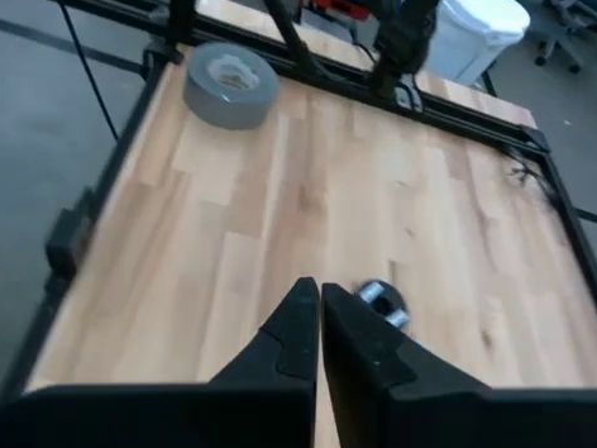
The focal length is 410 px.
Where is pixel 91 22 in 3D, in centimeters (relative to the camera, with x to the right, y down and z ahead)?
(-92.8, -90.4, 178.8)

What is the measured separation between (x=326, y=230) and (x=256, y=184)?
0.377 ft

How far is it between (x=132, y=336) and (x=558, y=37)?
402.9 cm

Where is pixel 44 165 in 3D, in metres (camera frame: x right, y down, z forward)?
(-0.845, -0.196, 1.321)

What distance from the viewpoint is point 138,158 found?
1.690 ft

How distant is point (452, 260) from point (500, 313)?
95 mm

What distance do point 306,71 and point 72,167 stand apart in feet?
3.313

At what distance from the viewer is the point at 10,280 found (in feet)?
3.569

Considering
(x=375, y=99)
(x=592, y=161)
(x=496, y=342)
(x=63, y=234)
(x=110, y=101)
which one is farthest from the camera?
(x=592, y=161)

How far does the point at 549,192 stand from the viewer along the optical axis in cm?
77.1

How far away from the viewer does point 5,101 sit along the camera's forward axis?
140.7cm

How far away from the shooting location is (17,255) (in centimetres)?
113.2

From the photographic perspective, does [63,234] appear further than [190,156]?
No

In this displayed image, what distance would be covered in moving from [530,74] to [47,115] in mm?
3191

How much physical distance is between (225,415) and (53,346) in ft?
1.338

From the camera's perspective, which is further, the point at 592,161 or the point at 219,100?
the point at 592,161

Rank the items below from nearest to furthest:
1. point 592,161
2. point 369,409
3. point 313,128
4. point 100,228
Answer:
point 369,409, point 100,228, point 313,128, point 592,161

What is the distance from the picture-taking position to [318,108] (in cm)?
69.9

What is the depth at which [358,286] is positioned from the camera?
51.9cm

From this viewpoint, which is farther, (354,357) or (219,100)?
(219,100)

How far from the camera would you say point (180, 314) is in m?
0.422

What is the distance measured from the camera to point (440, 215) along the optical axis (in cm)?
64.9

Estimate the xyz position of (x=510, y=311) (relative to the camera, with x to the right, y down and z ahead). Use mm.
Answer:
(296, 123, 582)
